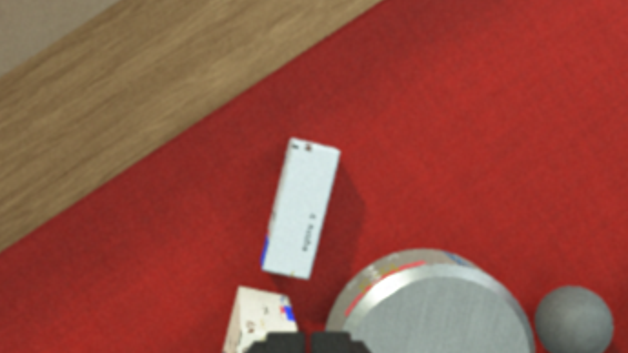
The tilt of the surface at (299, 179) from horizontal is 0 degrees.
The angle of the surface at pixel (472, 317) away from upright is 90 degrees.
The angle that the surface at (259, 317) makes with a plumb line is 0 degrees.
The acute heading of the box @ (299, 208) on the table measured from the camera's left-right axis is 76 degrees.
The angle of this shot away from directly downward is 10 degrees.
